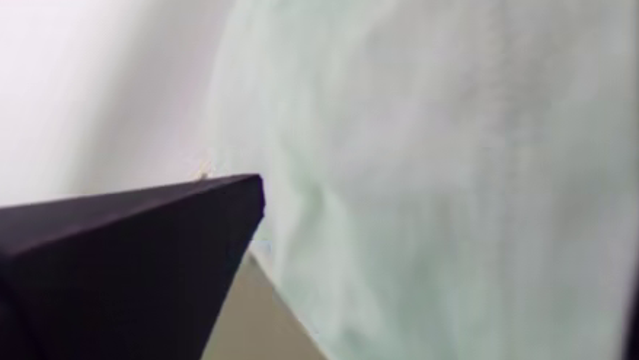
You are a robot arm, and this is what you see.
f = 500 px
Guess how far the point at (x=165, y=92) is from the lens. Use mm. About 546 millimeters
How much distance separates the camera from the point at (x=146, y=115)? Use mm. About 579 millimeters
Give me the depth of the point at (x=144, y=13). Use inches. About 16.9 inches
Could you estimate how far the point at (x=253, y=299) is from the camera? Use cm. About 54.0 centimeters
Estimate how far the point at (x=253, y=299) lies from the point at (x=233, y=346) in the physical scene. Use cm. About 9.7 centimeters
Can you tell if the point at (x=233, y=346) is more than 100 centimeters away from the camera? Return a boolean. False
